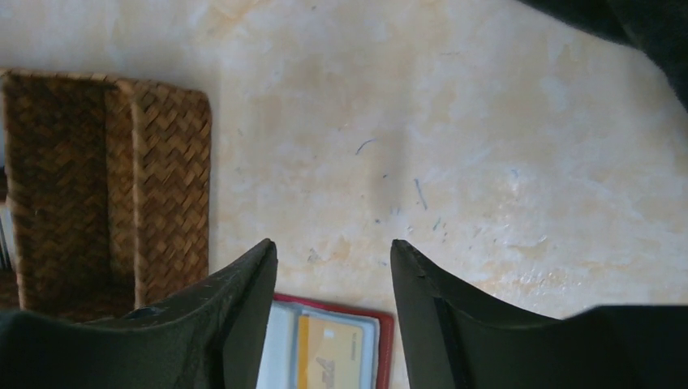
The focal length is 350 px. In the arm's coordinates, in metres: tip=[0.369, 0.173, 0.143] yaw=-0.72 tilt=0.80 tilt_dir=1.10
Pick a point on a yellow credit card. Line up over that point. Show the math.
Yellow credit card: at (330, 352)
Spot straight below the gripper: (376, 207)
Offset right in the image ≈ -0.035 m
Offset up in the image ≈ -0.121 m
Image right, in the arm's axes = (cos(yaw), sin(yaw)) = (cos(-0.72), sin(-0.72)) = (0.752, -0.659)
Image up, in the arm's axes = (-sin(yaw), cos(yaw)) = (0.659, 0.752)
Move = offset right × image right + offset up × image up = -0.035 × (0.752, -0.659) + (-0.121) × (0.659, 0.752) = (-0.106, -0.068) m
Target = tip + move = (0.369, 0.173) + (-0.106, -0.068) = (0.263, 0.105) m
Length of the move = √((-0.106)² + (-0.068)²) = 0.126 m
Already lined up (within 0.02 m)? 0.126 ≥ 0.02, so no
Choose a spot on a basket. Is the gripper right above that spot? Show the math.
Basket: at (108, 134)
Spot straight below the gripper: (376, 207)
Offset right in the image ≈ -0.248 m
Offset up in the image ≈ 0.059 m
Image right, in the arm's axes = (cos(yaw), sin(yaw)) = (cos(-0.72), sin(-0.72)) = (0.752, -0.659)
Image up, in the arm's axes = (-sin(yaw), cos(yaw)) = (0.659, 0.752)
Move = offset right × image right + offset up × image up = -0.248 × (0.752, -0.659) + 0.059 × (0.659, 0.752) = (-0.148, 0.208) m
Target = tip + move = (0.369, 0.173) + (-0.148, 0.208) = (0.221, 0.381) m
Length of the move = √((-0.148)² + 0.208²) = 0.255 m
Lined up (within 0.02 m)? 0.255 ≥ 0.02, so no
